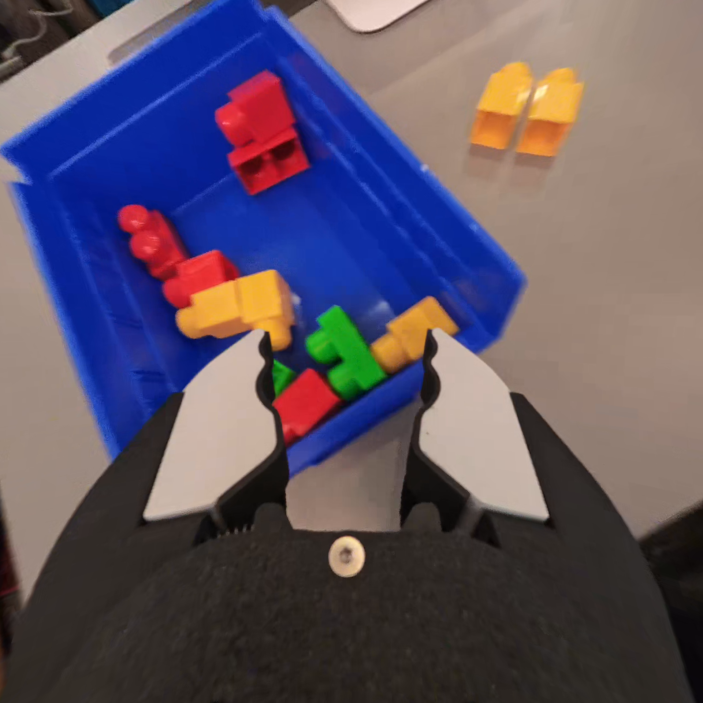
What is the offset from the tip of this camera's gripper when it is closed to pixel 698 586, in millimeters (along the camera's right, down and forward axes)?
(257, 183, 75)

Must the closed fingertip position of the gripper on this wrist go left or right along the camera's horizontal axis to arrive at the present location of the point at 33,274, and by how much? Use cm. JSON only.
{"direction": "left", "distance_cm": 33.6}

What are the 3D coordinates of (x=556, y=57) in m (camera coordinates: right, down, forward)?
(0.190, -0.273, 0.274)

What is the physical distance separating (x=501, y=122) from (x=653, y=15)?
0.190 meters

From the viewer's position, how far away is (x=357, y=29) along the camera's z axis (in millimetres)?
312

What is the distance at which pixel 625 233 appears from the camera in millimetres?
231

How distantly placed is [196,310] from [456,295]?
0.641 feet

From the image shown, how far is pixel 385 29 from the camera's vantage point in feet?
1.024

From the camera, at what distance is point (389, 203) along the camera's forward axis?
0.198 m

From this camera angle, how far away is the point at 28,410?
0.279m

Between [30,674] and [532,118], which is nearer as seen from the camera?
[30,674]

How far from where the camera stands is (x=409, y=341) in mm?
204

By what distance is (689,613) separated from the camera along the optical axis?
0.222 meters

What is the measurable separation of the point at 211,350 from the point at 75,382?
5.48 inches

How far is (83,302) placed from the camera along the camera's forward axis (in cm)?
19.0

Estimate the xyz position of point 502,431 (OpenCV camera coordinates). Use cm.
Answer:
(3.9, 2.1, 7.6)

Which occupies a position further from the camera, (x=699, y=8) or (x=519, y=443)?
(x=699, y=8)

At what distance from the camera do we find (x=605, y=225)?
0.235m

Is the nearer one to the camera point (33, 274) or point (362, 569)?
point (362, 569)

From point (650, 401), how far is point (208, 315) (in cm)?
32.7

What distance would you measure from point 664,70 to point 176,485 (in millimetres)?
453

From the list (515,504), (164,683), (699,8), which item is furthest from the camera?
(699,8)

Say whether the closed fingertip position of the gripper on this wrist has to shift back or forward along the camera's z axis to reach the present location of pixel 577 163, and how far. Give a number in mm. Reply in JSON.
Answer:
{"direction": "forward", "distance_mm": 106}

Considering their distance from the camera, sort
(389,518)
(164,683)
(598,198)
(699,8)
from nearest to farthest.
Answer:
1. (164,683)
2. (389,518)
3. (598,198)
4. (699,8)

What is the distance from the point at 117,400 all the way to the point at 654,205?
40.5cm

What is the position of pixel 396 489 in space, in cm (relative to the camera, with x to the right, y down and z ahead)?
(3.3, 10.2, 21.8)

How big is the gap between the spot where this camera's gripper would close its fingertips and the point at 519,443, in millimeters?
88
